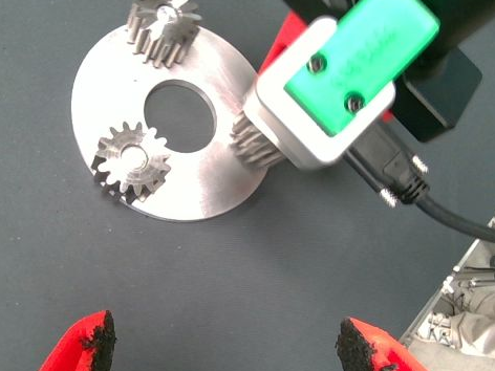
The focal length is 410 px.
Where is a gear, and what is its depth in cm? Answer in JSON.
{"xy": [163, 24], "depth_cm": 24.7}
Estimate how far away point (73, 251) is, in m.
0.237
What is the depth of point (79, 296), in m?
0.234
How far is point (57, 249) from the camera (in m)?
0.234
